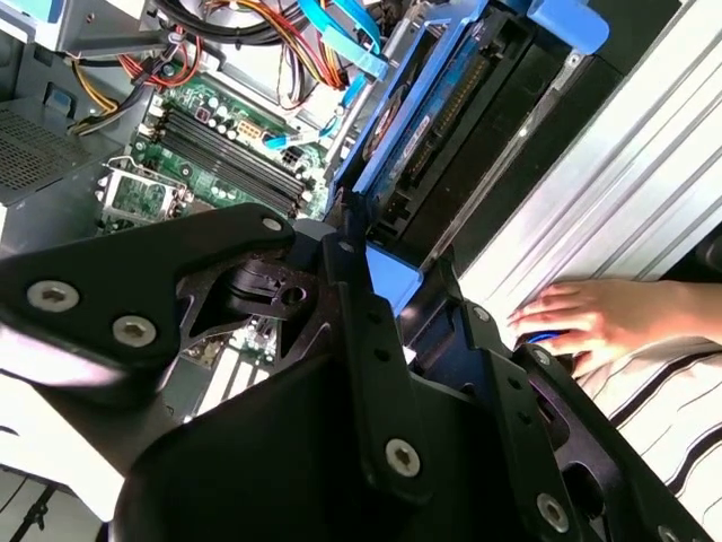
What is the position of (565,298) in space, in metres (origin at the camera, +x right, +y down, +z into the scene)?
(0.210, 0.030, 0.453)

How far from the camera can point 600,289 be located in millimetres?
451

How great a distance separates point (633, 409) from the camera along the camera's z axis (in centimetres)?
65.2

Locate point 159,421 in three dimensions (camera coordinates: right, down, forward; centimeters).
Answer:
(-3.0, 2.3, 6.7)

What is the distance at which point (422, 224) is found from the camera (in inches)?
5.36

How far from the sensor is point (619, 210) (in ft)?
1.416

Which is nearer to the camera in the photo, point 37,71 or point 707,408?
point 37,71

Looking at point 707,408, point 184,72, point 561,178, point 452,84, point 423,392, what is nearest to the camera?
point 423,392

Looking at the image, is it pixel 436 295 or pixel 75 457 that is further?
pixel 436 295

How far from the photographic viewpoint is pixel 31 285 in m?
0.064

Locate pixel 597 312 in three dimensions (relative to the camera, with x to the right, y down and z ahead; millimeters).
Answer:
(231, 42, 431)

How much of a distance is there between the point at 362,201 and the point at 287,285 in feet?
0.166

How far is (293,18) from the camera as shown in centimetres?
30.6

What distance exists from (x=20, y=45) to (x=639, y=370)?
832 mm

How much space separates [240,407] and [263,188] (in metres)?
0.361

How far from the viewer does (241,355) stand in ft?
1.659

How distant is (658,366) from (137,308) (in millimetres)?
760

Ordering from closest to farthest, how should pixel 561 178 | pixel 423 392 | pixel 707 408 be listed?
pixel 423 392, pixel 561 178, pixel 707 408

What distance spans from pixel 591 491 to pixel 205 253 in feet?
0.308

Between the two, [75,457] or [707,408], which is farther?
[707,408]

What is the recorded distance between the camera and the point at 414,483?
0.203 feet

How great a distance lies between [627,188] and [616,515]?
413 millimetres

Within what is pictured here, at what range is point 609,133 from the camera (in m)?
0.398
